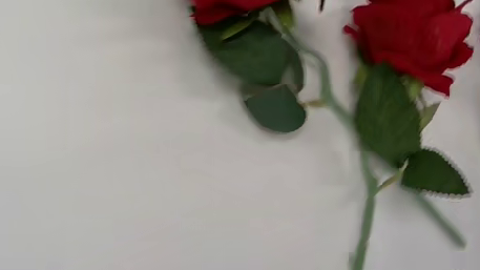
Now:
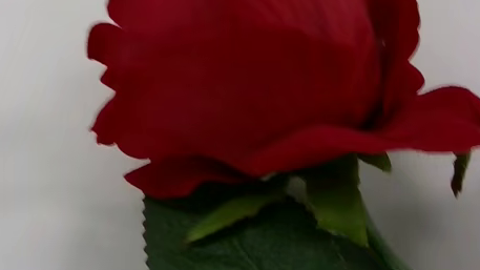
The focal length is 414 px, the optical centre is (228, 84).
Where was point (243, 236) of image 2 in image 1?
[243, 35]
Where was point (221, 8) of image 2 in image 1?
out of view
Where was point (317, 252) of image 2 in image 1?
[272, 38]
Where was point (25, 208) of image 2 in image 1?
[131, 40]
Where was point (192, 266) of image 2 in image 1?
[226, 48]
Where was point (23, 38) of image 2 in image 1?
out of view
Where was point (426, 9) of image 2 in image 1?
out of view
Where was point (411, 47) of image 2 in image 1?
out of view
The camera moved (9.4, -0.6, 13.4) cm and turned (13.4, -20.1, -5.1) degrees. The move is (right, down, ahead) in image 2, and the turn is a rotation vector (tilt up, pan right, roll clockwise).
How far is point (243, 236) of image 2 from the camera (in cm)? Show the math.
Match in image 1: (243, 35)
Lens distortion: small
With the camera's turn undone = (243, 35) rotated by (-13.4, 20.1, 5.1) degrees = (398, 142)
Parallax in x = 398 - 243 = 155 px
Pixels from centre = 398 - 228 = 170 px
Depth = (focal length · move right - pixels from centre · move ahead) / parallax = (414 · 9.4 - 170 · 13.4) / 155 = (3891.6 - 2278) / 155 = 1613.6 / 155 = 10.4 cm
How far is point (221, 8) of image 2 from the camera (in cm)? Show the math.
Match in image 1: out of view, so can't triangulate
Estimated depth ≈ 8.0 cm
